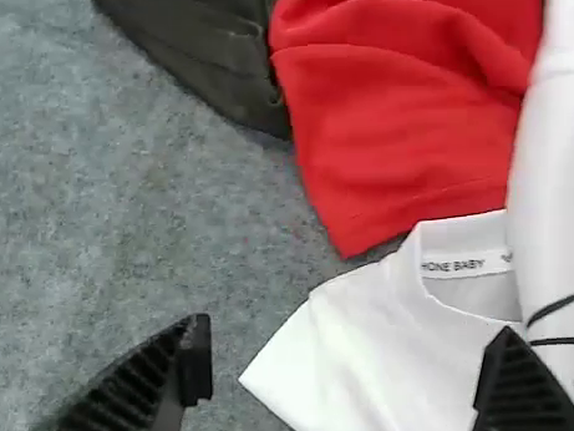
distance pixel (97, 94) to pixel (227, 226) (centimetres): 10.0
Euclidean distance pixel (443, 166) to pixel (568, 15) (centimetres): 9.4
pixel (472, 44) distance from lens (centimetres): 29.1
